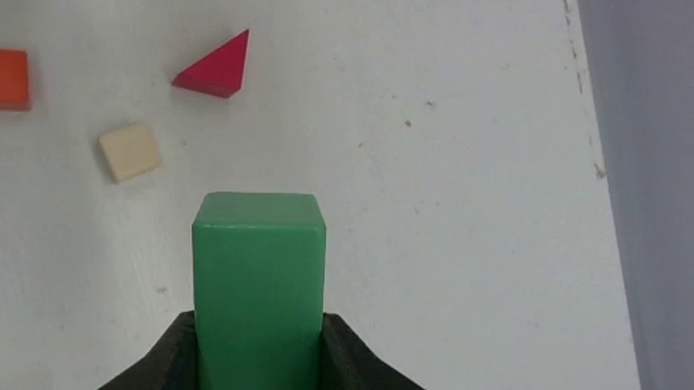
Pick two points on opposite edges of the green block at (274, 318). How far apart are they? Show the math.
Actual span ≈ 2.8 cm
Endpoints: (196, 318), (322, 318)
Span in pixels = 322 - 196 = 126 px
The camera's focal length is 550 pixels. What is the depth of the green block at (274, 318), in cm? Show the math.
Depth = focal length * actual span / span in pixels = 550 * 2.8 / 126 = 12.2 cm
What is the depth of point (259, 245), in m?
0.119
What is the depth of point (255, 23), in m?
0.384
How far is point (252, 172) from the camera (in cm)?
39.0
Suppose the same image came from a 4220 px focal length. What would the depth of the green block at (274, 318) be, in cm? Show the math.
Depth = focal length * actual span / span in pixels = 4220 * 2.8 / 126 = 93.8 cm
